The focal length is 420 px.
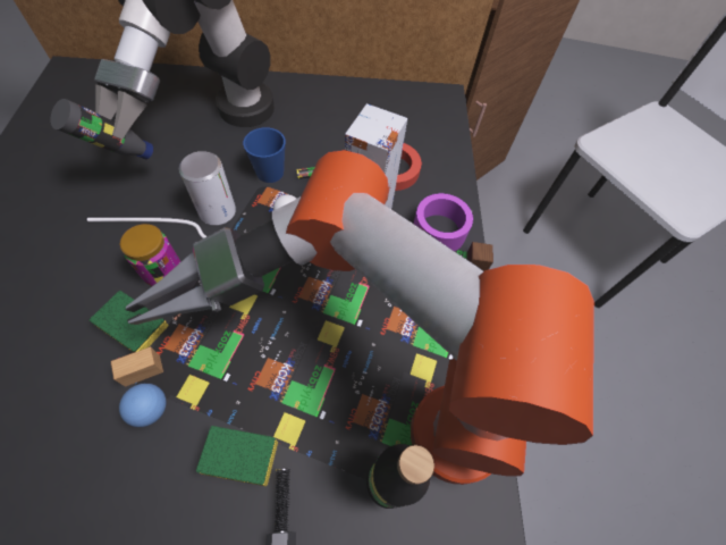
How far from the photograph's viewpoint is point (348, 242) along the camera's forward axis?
17.20 inches

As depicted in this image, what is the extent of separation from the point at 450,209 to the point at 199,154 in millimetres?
446

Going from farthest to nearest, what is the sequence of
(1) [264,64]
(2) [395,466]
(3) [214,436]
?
(1) [264,64] > (3) [214,436] > (2) [395,466]

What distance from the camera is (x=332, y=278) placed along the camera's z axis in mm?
725

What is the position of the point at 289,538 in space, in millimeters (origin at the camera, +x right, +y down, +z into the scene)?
(-88, 321, 511)

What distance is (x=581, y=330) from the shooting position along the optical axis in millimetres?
300

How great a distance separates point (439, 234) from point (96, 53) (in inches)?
35.36

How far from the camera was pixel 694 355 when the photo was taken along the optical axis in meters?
1.465

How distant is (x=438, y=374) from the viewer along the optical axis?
0.651 m

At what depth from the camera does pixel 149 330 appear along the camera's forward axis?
63.6 centimetres

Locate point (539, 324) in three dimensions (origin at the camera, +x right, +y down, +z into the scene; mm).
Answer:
(122, 36, 293)

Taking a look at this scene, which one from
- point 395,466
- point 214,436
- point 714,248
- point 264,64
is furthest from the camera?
point 714,248

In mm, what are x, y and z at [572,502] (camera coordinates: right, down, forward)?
(600, 659, 1215)

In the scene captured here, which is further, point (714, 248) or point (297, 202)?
point (714, 248)

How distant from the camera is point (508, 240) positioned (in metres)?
1.671

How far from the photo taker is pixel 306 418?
60.8 centimetres

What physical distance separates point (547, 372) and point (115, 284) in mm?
678

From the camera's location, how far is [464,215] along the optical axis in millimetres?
757

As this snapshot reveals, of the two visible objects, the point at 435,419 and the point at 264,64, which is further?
the point at 264,64

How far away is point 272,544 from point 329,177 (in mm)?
436

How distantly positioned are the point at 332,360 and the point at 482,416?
0.365 metres

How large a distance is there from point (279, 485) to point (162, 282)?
301mm

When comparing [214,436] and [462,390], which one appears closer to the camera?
[462,390]
